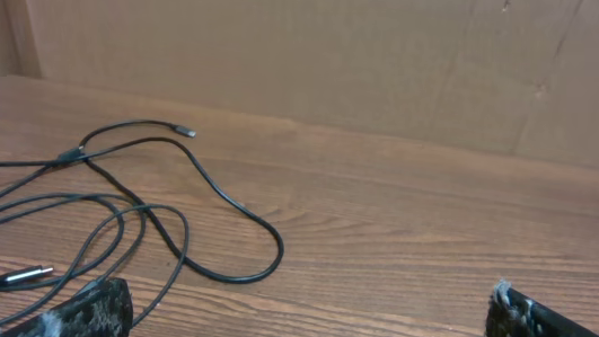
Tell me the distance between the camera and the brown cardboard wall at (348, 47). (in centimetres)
54.4 cm.
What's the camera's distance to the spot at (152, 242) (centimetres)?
33.6 cm.
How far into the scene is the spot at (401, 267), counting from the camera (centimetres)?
34.4 cm.
